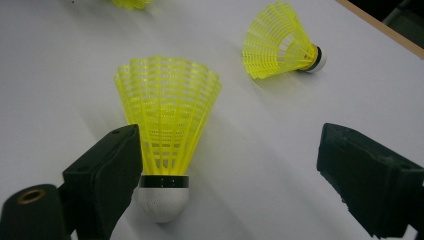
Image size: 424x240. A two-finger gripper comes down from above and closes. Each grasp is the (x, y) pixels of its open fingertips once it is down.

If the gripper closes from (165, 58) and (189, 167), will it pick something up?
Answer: No

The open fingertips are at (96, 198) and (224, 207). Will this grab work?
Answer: Yes

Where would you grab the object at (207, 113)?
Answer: [[98, 114], [236, 97]]

